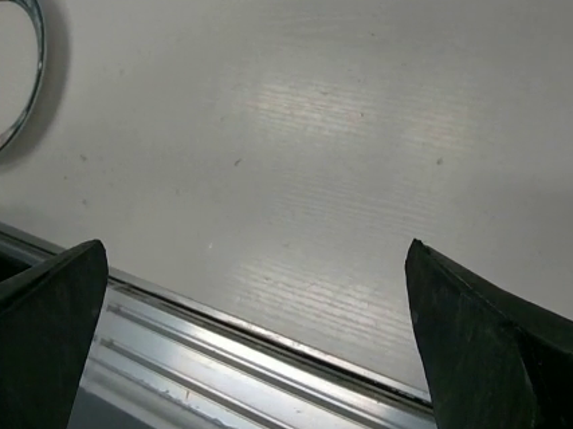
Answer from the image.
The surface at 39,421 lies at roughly 11.0 cm from the camera.
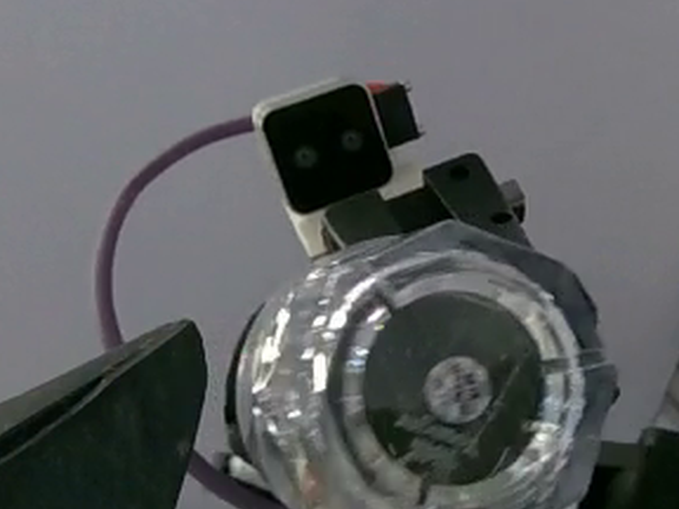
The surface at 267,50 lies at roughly 77.6 cm from the camera.
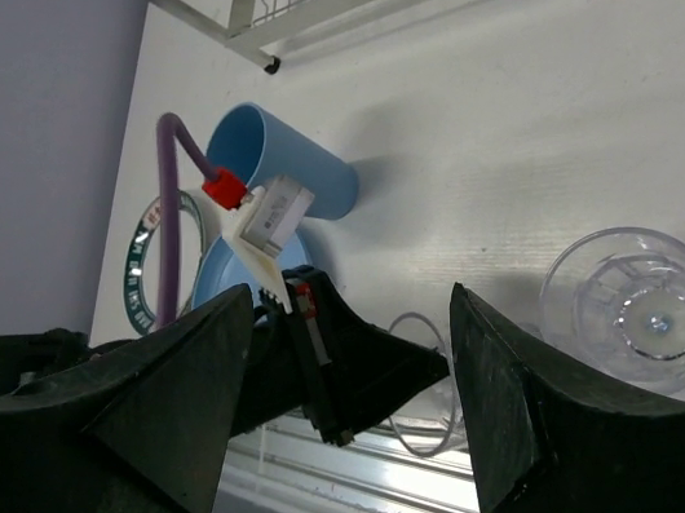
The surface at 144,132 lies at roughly 85.4 cm from the camera.
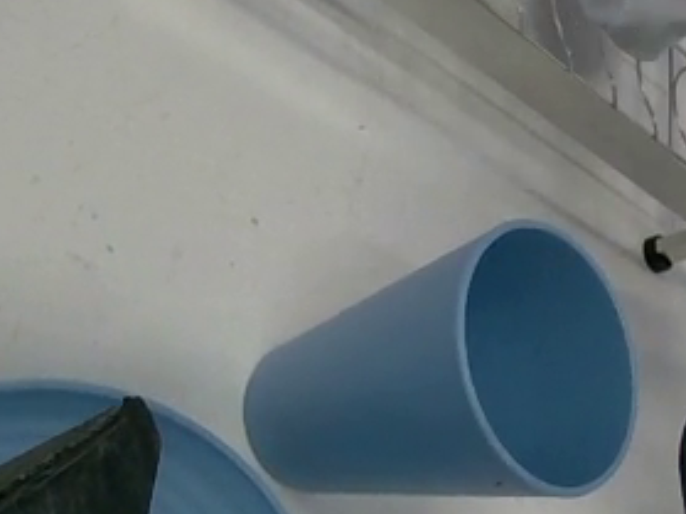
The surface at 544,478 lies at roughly 30.0 cm from the camera.
